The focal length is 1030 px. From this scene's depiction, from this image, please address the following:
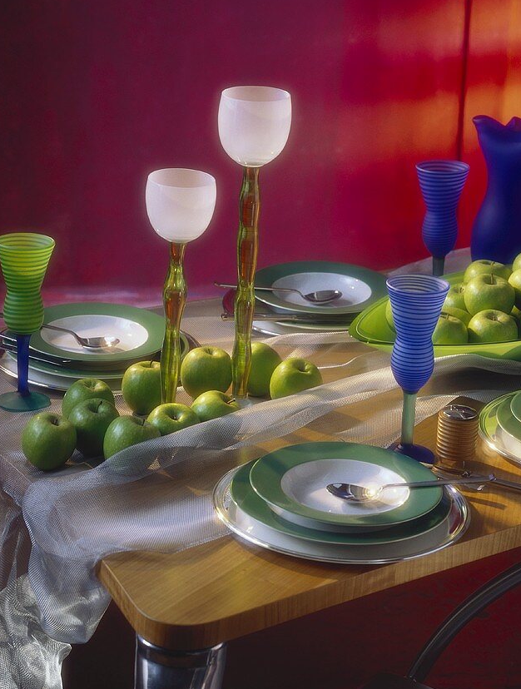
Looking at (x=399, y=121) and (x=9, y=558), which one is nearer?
(x=9, y=558)

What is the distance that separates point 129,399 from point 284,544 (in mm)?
409

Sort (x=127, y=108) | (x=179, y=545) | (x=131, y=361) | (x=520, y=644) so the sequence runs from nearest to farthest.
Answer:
(x=179, y=545)
(x=131, y=361)
(x=520, y=644)
(x=127, y=108)

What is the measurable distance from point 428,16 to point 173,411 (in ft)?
7.98

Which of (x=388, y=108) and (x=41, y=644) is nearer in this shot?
(x=41, y=644)

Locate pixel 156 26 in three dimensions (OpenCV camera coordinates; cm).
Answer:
(-30, -92, 300)

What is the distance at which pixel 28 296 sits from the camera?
4.39ft

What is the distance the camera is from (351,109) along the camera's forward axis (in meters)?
3.37

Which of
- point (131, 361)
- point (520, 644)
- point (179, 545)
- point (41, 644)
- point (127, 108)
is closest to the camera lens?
point (179, 545)

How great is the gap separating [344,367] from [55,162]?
1762 millimetres

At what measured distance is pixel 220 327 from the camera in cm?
171

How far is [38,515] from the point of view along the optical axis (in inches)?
44.1

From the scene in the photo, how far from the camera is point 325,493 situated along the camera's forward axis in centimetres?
113

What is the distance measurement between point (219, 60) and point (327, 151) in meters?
0.50

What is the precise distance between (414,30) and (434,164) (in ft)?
5.95

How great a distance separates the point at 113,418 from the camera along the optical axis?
4.15 feet

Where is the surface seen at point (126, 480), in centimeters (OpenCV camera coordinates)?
(-15, 16, 118)

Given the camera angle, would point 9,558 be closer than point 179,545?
No

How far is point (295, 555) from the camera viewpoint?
40.9 inches

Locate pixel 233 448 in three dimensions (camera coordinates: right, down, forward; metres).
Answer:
(-0.03, 0.13, 1.27)

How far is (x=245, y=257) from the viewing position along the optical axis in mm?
1426

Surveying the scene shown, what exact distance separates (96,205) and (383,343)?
1.76 m

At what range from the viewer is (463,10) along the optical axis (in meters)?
3.35
